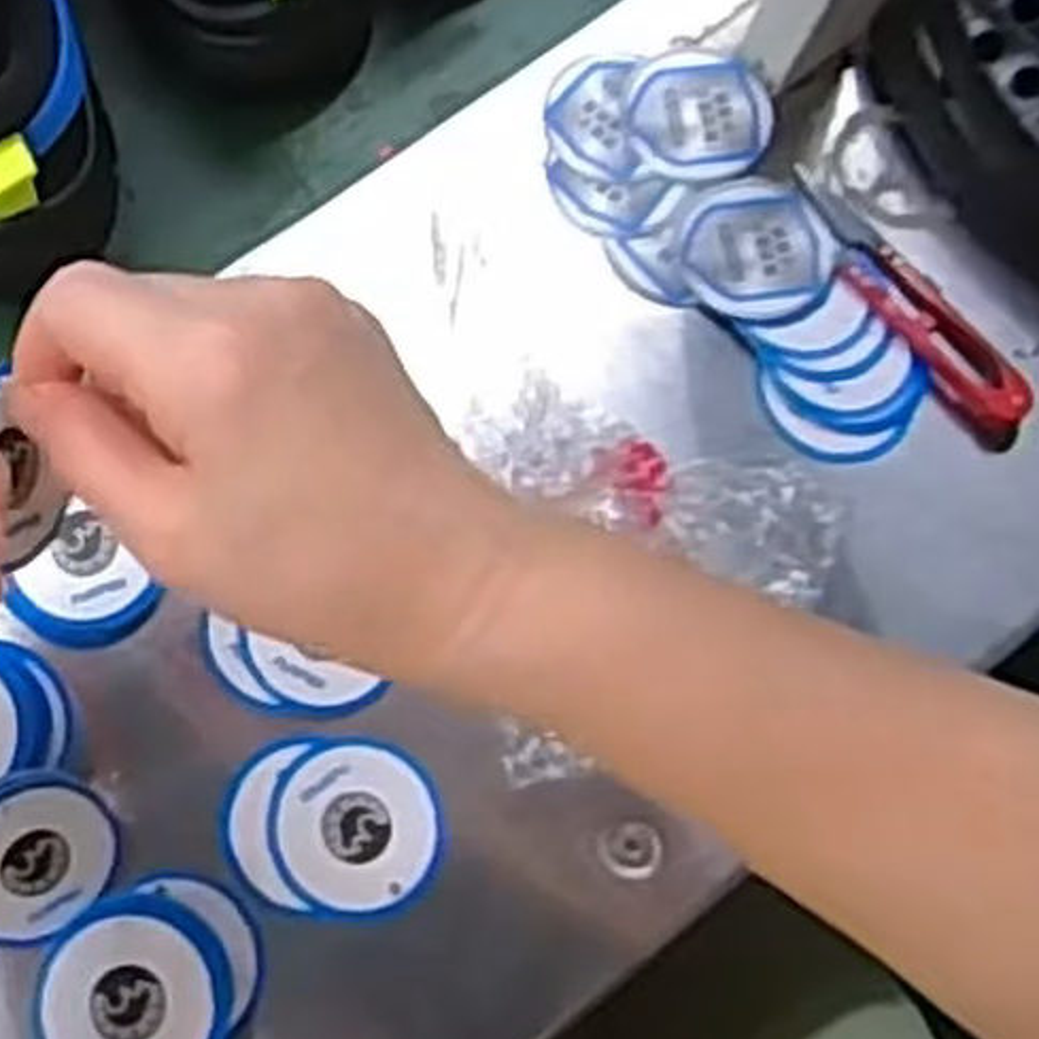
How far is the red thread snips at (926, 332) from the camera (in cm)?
53.8
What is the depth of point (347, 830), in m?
0.476
